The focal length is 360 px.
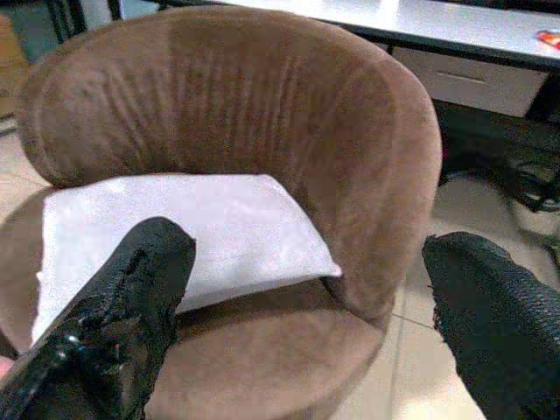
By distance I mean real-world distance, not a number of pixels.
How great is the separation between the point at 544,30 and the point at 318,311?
90.8 centimetres

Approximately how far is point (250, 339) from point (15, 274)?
16.06 inches

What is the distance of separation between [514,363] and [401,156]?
47.8 centimetres

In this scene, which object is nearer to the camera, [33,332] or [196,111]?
[33,332]

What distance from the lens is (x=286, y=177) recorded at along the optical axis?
29.28 inches

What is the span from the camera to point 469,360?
8.1 cm

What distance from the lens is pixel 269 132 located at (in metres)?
0.737

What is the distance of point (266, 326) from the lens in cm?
55.8

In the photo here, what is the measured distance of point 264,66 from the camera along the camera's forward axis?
721 millimetres

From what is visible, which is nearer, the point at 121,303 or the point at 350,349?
the point at 121,303

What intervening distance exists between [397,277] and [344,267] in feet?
0.258

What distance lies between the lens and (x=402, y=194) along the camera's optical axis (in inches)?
19.35

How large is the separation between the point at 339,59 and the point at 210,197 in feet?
1.208

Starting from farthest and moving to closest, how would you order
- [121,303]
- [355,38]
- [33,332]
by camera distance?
[355,38]
[33,332]
[121,303]

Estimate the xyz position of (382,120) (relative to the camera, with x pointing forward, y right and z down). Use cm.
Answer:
(56.1, 16.1, -13.9)

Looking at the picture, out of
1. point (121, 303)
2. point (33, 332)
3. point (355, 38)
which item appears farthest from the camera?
point (355, 38)

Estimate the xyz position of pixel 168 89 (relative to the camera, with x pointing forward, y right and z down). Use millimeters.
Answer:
(772, -247, -260)

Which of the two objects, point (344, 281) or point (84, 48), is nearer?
point (344, 281)

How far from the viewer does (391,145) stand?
0.528 m

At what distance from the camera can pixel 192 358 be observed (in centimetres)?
50.9

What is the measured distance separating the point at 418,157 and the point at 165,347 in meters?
0.493

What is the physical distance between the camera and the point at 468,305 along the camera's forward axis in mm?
82

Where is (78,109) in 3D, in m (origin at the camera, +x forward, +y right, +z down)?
(0.712, -0.411, -0.199)
